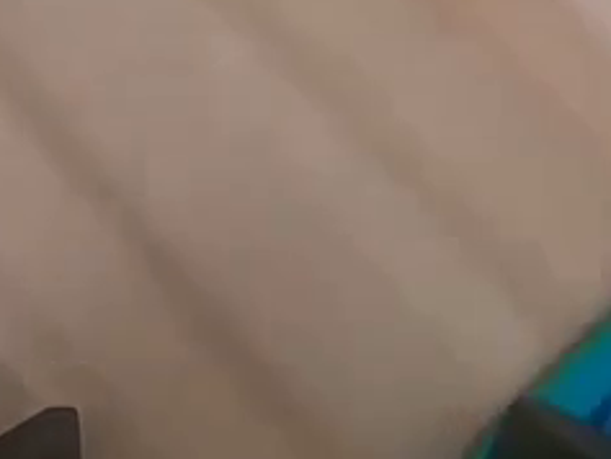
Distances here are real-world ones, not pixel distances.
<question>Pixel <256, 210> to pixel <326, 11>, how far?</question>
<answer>~2.7 centimetres.</answer>
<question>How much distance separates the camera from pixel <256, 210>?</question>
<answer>~10.6 centimetres.</answer>
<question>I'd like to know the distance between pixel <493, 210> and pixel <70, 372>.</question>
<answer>~5.8 centimetres.</answer>
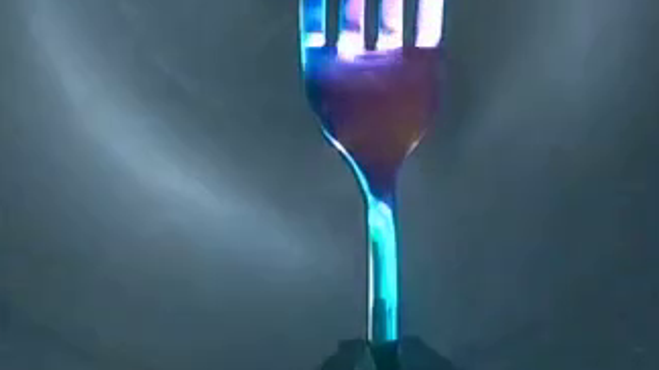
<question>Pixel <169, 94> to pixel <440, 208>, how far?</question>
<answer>~5.6 centimetres.</answer>
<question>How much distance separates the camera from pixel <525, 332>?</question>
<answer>~11.4 centimetres.</answer>
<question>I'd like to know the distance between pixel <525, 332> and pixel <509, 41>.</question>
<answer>~5.1 centimetres.</answer>
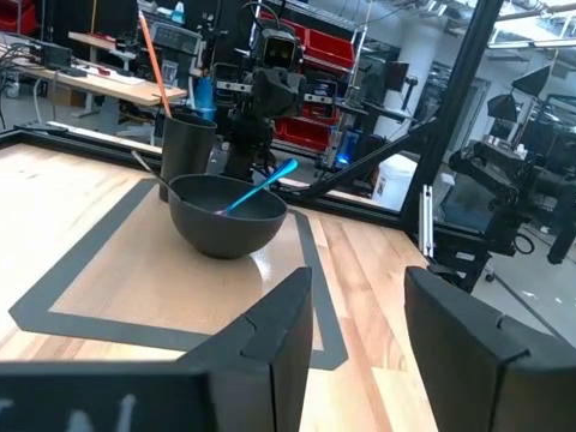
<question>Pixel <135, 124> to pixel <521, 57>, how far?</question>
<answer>~419.4 centimetres.</answer>
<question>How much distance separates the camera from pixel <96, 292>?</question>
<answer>~38.4 centimetres.</answer>
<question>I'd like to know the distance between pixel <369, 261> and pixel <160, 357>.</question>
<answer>~37.4 centimetres.</answer>
